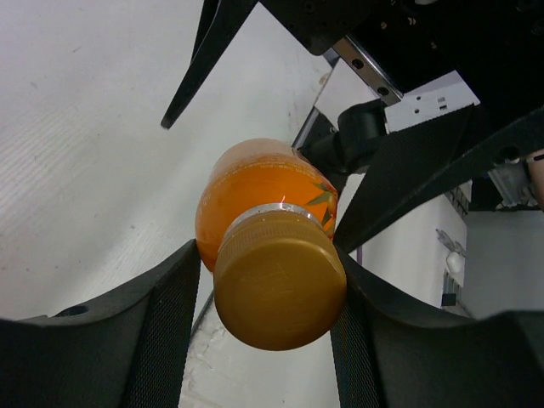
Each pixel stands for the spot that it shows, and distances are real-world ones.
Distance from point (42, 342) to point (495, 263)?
Approx. 153.9 centimetres.
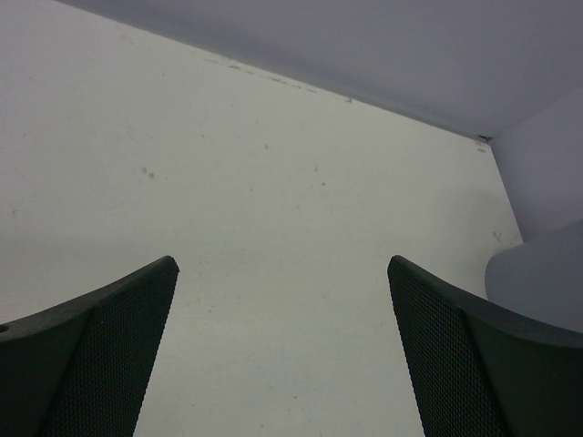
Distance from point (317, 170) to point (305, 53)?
Approx. 22.2 centimetres.
